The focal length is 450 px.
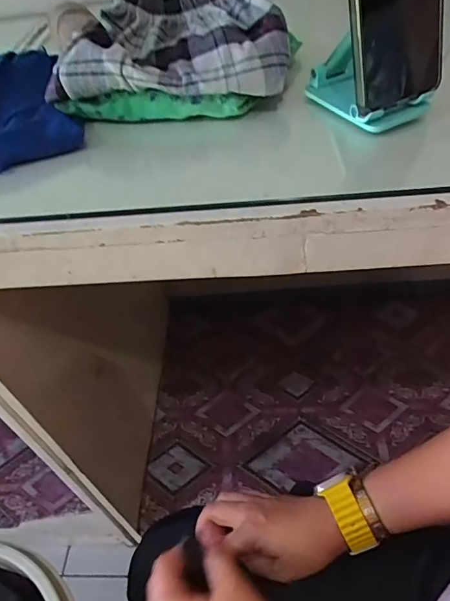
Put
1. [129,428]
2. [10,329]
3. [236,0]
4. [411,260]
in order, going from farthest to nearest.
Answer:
[129,428], [10,329], [236,0], [411,260]

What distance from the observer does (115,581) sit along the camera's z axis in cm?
90.3

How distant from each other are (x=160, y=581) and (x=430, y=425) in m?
0.843

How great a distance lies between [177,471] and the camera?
0.970 metres

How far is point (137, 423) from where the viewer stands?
38.62 inches

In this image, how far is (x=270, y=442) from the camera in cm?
100.2

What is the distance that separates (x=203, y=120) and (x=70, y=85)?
123 millimetres

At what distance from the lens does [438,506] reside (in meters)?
0.351

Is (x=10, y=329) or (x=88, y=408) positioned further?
(x=88, y=408)

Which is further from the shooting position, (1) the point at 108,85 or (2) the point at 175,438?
(2) the point at 175,438

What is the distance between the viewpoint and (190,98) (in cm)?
42.4

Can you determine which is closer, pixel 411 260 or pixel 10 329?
pixel 411 260

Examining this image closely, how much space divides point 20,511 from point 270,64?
0.975 meters

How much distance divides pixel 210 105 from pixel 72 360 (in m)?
0.424

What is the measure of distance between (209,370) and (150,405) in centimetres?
17.8

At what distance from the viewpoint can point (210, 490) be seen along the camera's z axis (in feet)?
3.076

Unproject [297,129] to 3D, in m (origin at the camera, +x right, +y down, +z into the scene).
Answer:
(0.072, -0.167, 0.452)

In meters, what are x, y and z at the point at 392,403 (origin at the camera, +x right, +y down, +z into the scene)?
(0.392, 0.242, 1.023)

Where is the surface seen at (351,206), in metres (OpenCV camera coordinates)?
(0.092, -0.068, 0.330)

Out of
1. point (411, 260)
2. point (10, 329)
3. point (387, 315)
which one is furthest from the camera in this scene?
point (387, 315)

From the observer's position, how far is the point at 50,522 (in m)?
0.906

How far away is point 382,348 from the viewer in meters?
1.115

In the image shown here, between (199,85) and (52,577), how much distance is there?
1.519 feet
